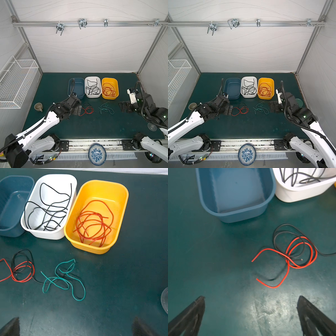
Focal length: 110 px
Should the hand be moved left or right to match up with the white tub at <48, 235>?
left
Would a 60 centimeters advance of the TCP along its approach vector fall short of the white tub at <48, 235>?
no
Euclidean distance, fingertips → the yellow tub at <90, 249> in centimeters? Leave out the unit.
26.5
